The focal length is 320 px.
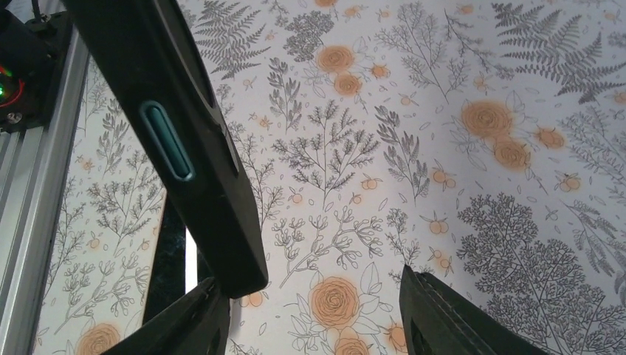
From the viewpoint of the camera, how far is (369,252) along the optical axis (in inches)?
10.46

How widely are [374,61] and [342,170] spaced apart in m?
0.139

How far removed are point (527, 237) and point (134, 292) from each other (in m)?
0.337

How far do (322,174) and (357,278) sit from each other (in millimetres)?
100

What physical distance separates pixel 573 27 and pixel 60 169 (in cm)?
57.8

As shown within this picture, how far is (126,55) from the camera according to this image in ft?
0.206

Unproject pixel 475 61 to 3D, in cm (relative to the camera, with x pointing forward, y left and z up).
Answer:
(33.3, -17.0, 12.6)

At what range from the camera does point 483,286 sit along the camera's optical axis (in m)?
0.242

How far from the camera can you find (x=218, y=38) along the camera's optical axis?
0.404 meters

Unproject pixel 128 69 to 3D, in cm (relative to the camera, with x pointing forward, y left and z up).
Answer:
(6.3, 3.8, 2.2)

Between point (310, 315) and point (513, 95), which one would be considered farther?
point (513, 95)

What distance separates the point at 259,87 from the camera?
0.359 meters

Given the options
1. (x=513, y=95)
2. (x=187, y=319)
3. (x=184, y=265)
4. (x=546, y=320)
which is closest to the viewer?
(x=187, y=319)

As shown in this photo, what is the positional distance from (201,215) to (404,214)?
0.225 meters

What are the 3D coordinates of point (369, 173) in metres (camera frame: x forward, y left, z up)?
(0.296, -0.051, 0.006)

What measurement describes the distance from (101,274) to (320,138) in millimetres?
243

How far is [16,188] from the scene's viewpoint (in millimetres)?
346

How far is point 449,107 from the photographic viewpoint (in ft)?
1.027

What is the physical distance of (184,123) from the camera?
6.9cm

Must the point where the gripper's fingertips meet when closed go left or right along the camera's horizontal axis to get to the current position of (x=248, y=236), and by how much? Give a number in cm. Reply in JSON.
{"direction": "left", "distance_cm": 2.0}

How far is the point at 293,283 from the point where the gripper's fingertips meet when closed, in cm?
17.7

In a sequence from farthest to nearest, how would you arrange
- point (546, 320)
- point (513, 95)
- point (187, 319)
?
point (513, 95), point (546, 320), point (187, 319)

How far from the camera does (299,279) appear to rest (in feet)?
0.868

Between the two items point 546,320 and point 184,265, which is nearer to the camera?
point 546,320

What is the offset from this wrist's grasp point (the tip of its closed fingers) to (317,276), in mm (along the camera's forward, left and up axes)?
(168, 0, -46)

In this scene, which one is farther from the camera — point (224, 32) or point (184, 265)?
point (224, 32)

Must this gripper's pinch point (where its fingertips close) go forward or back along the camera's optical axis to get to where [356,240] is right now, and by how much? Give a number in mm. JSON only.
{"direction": "forward", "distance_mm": 176}
